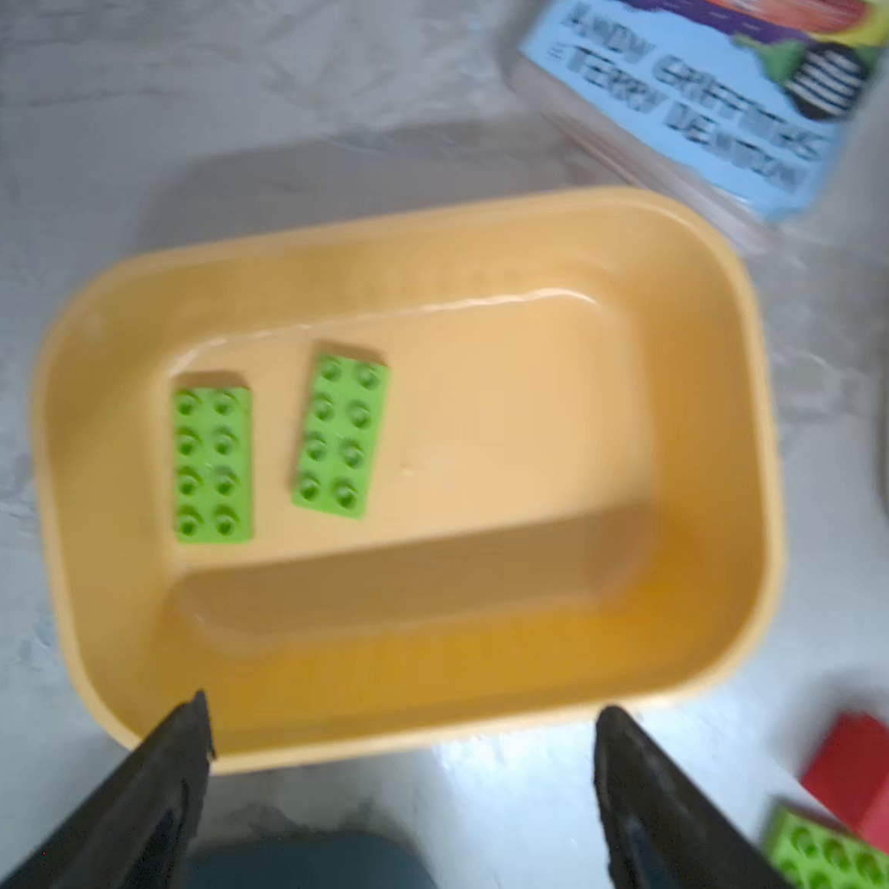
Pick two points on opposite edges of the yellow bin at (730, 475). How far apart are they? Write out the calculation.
True size ≈ 24.8 cm
Edges: (42, 536), (775, 424)
Size in pixels = √((775 − 42)² + (536 − 424)²) = 742 px
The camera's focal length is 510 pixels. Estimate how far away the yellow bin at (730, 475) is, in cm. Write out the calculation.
Depth = focal length × true size ÷ size in pixels = 510 × 24.8 ÷ 742 = 17.0 cm
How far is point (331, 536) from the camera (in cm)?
23.4
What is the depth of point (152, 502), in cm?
22.6
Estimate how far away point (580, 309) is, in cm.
23.2
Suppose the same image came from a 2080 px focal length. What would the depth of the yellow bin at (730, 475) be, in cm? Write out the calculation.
Depth = focal length × true size ÷ size in pixels = 2080 × 24.8 ÷ 742 = 69.5 cm
